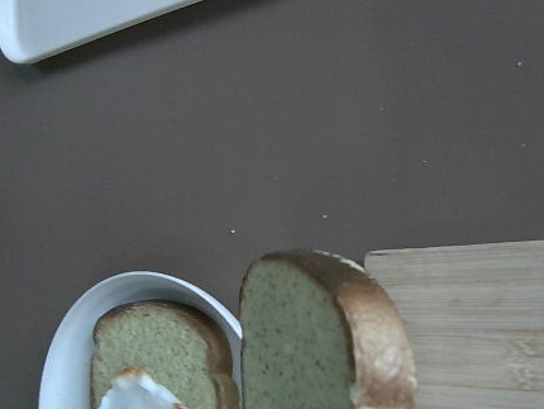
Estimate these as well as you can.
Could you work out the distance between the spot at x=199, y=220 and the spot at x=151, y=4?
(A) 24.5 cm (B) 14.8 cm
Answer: B
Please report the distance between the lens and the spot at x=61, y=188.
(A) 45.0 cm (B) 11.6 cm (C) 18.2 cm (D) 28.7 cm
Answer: A
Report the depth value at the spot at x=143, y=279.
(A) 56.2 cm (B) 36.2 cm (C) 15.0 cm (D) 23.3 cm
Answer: B
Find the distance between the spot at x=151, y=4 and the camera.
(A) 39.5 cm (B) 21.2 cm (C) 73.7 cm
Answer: A
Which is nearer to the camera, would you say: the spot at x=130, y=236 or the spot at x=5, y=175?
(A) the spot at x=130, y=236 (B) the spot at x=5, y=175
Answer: A
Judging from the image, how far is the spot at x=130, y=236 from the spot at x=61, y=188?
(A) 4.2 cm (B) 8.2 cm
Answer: B
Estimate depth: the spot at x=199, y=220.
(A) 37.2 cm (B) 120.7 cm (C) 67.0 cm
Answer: A
